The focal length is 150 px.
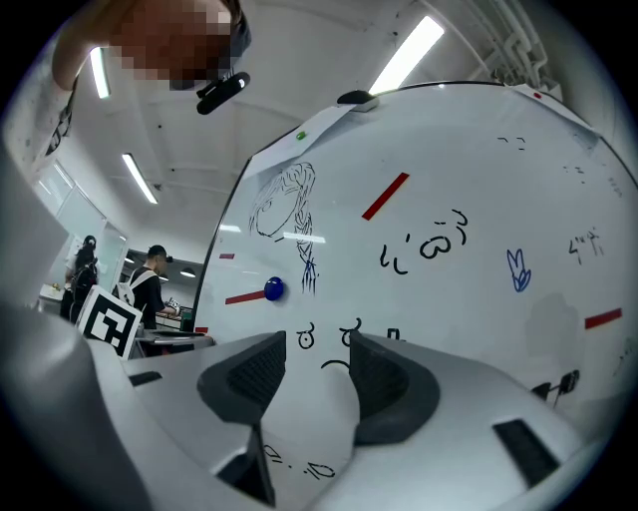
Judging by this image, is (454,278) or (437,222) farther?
(437,222)

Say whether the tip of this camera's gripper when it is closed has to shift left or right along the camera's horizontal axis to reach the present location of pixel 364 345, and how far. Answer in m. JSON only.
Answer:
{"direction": "right", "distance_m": 0.035}

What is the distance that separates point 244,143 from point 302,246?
114.13 inches

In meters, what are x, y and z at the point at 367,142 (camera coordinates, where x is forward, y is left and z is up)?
(0.212, -0.082, 0.192)

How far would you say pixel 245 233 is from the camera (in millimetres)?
271

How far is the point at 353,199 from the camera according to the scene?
0.584ft

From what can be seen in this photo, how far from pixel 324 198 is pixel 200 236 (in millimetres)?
3977

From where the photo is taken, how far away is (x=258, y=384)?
0.068 metres

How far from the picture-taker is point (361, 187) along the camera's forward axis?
7.08 inches

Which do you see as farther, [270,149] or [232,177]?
[232,177]

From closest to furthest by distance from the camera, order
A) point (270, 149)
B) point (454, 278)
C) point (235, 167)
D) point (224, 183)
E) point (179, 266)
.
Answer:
point (454, 278) < point (270, 149) < point (235, 167) < point (224, 183) < point (179, 266)

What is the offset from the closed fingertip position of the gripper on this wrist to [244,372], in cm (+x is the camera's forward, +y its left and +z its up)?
(-4.7, 3.0, -0.5)

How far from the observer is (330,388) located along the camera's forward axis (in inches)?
4.28

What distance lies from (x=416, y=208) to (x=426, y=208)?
0.010 metres

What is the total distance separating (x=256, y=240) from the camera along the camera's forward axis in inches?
9.57

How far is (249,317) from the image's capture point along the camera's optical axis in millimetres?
185

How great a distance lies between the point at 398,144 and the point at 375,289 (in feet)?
0.706

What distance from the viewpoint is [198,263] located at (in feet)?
10.096

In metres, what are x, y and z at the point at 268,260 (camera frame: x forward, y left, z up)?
(0.208, 0.071, -0.007)

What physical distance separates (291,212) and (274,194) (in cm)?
8.5

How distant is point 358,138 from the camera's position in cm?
22.7

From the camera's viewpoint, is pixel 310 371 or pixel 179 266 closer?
pixel 310 371

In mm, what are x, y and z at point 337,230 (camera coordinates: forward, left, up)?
(172, -22, 30)

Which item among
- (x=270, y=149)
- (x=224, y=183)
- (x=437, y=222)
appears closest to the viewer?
(x=437, y=222)

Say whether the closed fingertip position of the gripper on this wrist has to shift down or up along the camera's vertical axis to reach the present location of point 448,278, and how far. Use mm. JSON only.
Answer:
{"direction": "up", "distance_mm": 34}

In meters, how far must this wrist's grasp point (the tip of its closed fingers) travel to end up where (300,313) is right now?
0.048

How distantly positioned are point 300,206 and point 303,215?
0.071 ft
